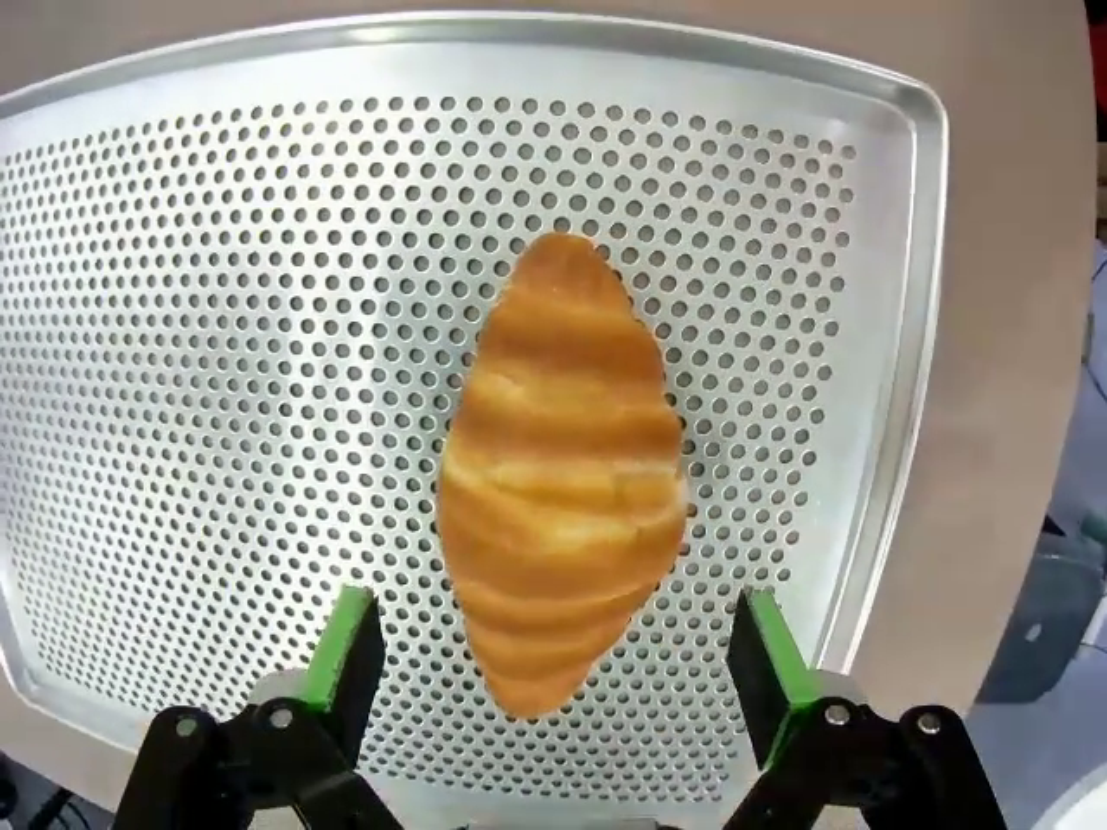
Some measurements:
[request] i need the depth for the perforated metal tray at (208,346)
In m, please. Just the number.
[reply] 0.190
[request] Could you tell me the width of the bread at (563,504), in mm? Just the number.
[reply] 64
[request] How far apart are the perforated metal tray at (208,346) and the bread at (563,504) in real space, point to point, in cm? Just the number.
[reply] 13.5
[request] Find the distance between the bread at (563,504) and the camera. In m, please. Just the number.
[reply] 0.149
